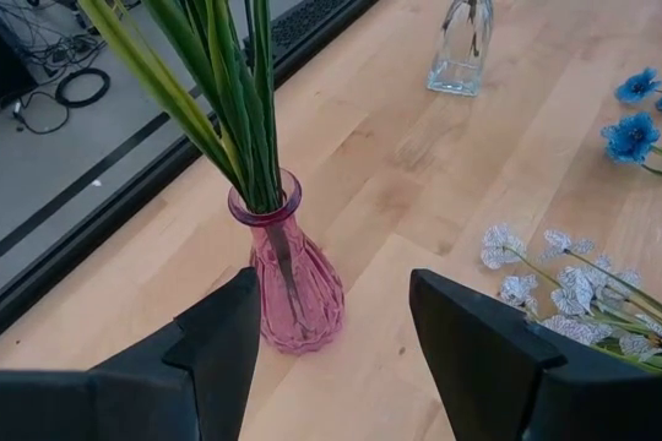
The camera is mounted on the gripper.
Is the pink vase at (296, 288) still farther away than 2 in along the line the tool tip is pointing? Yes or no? yes
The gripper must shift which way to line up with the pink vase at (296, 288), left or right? left
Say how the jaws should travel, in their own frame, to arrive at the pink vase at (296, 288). left by 0.5 in, down by 2.4 in, forward by 4.4 in
